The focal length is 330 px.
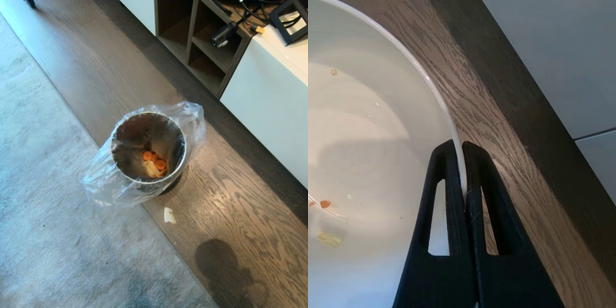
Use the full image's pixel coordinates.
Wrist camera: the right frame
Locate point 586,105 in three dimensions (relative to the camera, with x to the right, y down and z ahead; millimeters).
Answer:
(173, -68, 486)

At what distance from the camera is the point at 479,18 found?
2.309ft

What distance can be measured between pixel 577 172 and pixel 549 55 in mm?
290

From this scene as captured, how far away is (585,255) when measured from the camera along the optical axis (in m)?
0.69

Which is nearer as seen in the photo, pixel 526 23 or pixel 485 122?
pixel 526 23

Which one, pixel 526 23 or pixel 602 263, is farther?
pixel 602 263

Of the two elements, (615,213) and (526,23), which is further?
(615,213)

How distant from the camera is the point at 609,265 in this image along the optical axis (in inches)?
27.30

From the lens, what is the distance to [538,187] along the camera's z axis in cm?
68.5

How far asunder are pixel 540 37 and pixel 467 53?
0.762ft

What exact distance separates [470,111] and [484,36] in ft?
0.52

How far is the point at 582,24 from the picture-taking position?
0.40 metres

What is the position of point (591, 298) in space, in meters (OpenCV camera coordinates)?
(0.260, 0.293, 0.687)

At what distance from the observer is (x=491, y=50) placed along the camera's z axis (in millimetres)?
700

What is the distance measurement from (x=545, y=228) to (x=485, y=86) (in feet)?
1.02

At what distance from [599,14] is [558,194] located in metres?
0.40

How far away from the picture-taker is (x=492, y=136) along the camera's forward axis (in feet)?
2.24

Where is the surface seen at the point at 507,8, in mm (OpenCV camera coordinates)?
(69, -224, 527)

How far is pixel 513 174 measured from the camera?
681mm

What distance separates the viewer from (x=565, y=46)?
1.485ft

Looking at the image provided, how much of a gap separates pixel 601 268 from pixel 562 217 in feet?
0.42
